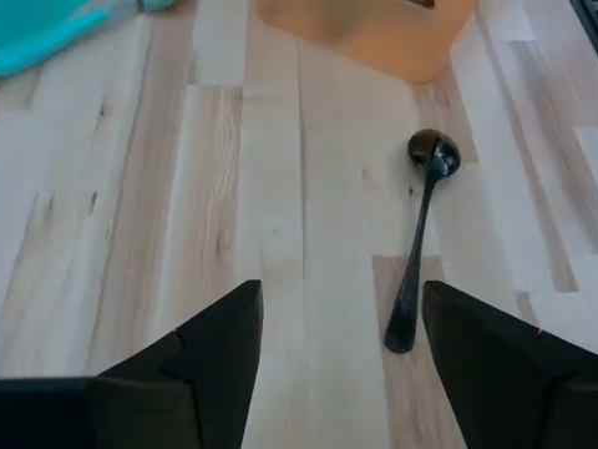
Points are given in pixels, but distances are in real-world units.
Question: Please compute the straight-line distance between point (302, 403) and point (246, 45). Roughly is fine.
Answer: It comes to 28 cm.

Question: Now determine: point (105, 246) or point (430, 40), which is farther from the camera?
Answer: The farther one is point (430, 40).

Question: Need the closer of point (233, 167) and point (246, 45) to the camera.
Answer: Point (233, 167) sits closer.

Question: Depth of point (381, 240) from the viewer? Roughly is fine.
Answer: I'd estimate 26 cm.

Question: In this picture, how far from the camera is point (302, 403)? Roughly is fine.
Answer: It's 22 cm away.

Question: please estimate depth for point (47, 322)
Roughly is fine.
Answer: It's about 23 cm away.

Question: how far between point (430, 40) and point (381, 240)
Roughly is fine.
Answer: Best guess: 16 cm.

